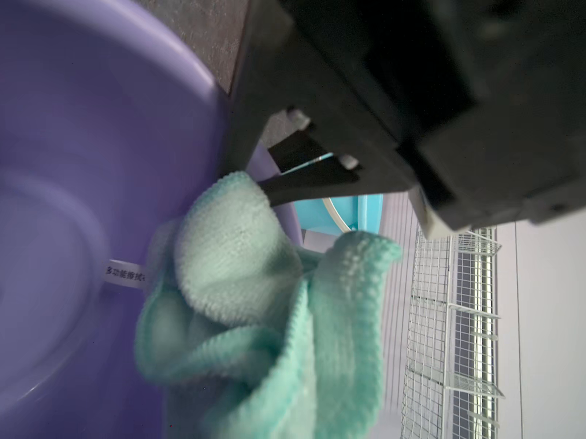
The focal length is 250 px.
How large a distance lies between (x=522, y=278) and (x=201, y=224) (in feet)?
2.18

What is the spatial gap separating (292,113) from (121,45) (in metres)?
0.05

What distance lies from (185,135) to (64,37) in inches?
1.48

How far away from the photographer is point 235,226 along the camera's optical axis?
0.237 ft

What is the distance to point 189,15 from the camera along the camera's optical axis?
303mm

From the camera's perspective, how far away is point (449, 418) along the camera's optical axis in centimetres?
51.0

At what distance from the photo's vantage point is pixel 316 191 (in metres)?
0.09

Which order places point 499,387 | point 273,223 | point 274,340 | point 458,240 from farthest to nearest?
point 458,240
point 499,387
point 273,223
point 274,340

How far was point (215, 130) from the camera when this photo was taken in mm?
83

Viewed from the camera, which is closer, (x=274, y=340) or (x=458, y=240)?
(x=274, y=340)

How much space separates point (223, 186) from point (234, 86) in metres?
0.03

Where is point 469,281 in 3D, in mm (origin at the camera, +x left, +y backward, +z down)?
(-374, -559, 123)

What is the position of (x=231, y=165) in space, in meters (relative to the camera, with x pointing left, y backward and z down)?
(0.021, -0.082, -0.017)

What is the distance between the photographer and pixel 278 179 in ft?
0.30

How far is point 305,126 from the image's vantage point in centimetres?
6.6

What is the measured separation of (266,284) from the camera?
0.07 metres

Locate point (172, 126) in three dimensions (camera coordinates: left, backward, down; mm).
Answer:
(43, -84, -31)

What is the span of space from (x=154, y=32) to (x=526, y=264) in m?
0.69

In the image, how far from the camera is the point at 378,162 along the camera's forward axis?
0.233ft

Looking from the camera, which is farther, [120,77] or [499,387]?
[499,387]

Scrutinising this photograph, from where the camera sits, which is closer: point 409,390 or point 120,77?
point 120,77

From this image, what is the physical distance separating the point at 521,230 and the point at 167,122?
690 mm

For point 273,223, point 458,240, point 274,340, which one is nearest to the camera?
point 274,340
